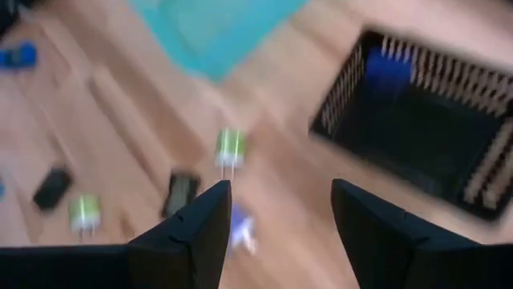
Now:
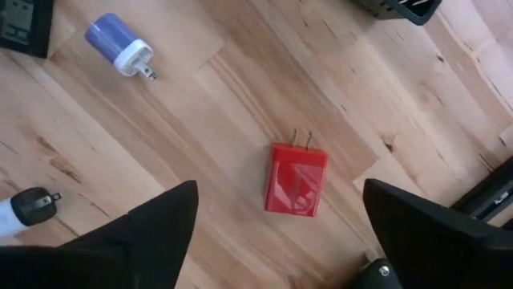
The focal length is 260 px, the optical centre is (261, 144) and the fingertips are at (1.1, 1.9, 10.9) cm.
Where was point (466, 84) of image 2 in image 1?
out of view
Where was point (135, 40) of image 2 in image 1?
[245, 217]
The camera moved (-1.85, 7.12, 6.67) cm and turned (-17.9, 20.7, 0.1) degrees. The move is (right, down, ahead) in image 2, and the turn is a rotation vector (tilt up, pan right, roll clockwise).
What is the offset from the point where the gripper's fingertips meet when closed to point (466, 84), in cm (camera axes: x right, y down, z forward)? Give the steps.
In image 1: out of view, so can't triangulate
Estimated depth ≈ 23.6 cm
Right of the camera ≈ 18.9 cm
Down from the camera ≈ -5.5 cm
Offset = (right, down, depth) - fingertips = (18.9, -5.5, 23.6) - (1.1, 1.9, 10.9) = (17.8, -7.4, 12.7) cm
If I closed now, would that point be between the fingertips? no
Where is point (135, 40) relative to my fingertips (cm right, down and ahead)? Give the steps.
In image 1: (245, 217)
Lens distortion: small
With the camera's turn undone = (245, 217) rotated by (17.9, -20.7, -0.1) degrees = (146, 136)
Shift in y = 136 - 40 = 96 px
Pixels from centre = 136 - 144 = -8 px
Depth = (focal length × move down - pixels from centre × move ahead) / shift = (260 × 7.12 - (-8) × 6.67) / 96 = (1851.2 - (-53.36)) / 96 = 1904.56 / 96 = 19.8 cm
Right of the camera = (x - centre x) × depth / focal length = (135 - 261) × 19.8 / 260 = -9.6 cm
Down from the camera = (y - centre y) × depth / focal length = (40 - 144) × 19.8 / 260 = -7.9 cm
Offset = (right, down, depth) - fingertips = (-9.6, -7.9, 19.8) - (1.1, 1.9, 10.9) = (-10.7, -9.8, 8.9) cm
If I closed now, would that point be between the fingertips? no
